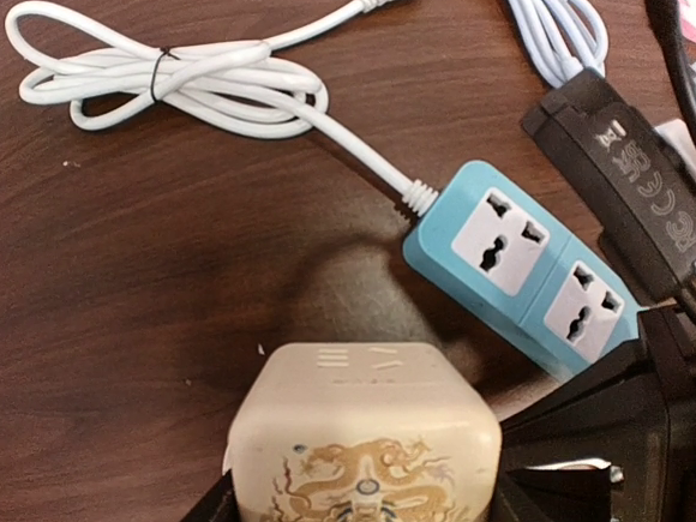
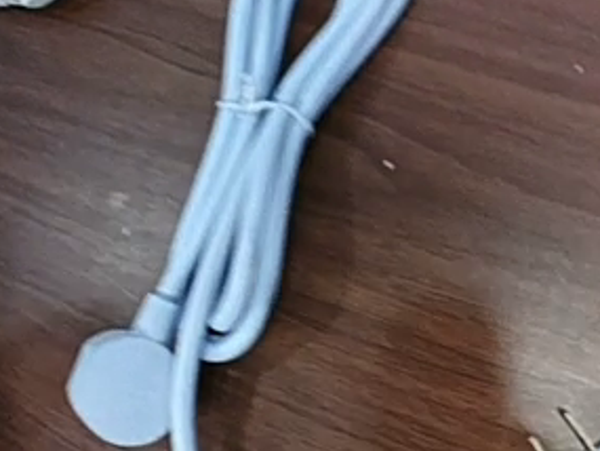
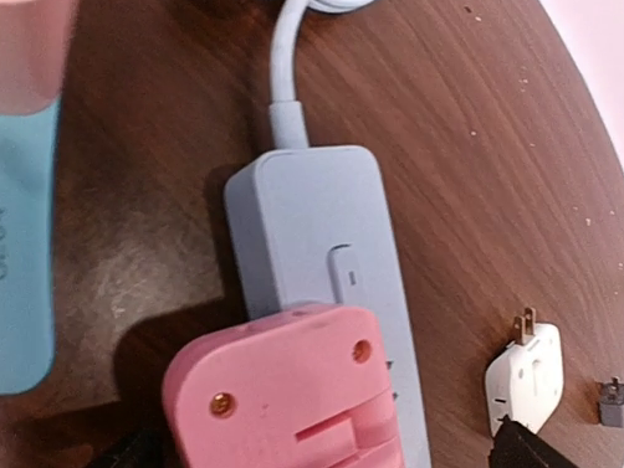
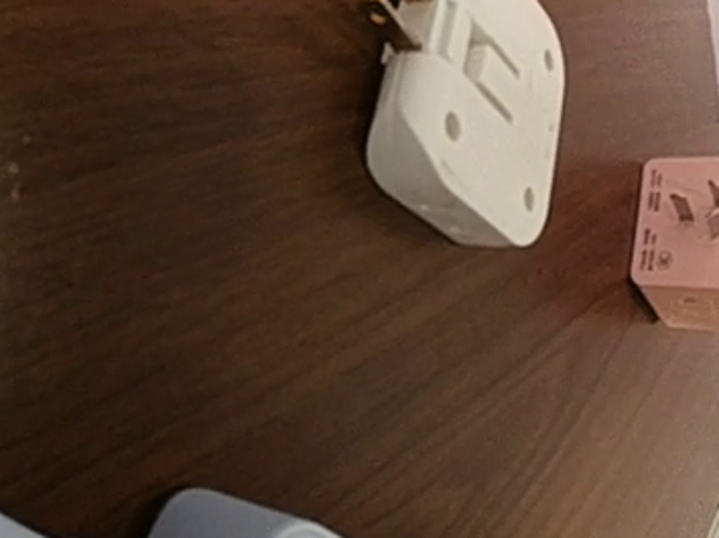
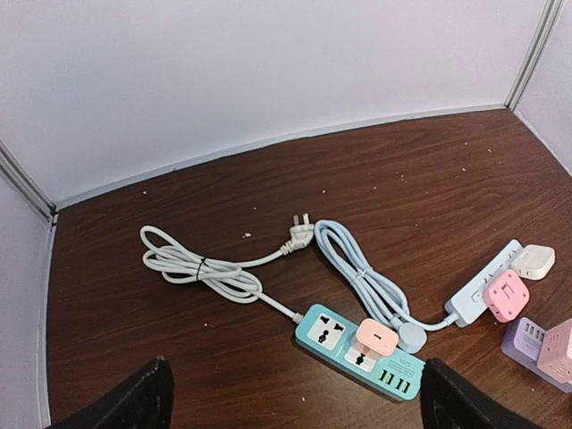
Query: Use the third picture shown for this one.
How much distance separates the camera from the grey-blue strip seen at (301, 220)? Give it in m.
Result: 0.112 meters
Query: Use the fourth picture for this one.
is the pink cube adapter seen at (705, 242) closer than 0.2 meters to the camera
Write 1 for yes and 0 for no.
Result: 0
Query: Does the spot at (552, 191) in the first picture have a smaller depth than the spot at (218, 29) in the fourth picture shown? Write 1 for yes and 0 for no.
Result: 0
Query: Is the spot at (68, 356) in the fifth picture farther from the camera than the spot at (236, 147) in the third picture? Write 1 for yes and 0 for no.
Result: 1
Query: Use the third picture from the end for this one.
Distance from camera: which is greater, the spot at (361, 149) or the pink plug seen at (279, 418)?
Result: the spot at (361, 149)
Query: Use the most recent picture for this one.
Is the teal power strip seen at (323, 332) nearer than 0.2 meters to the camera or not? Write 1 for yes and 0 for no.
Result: 0
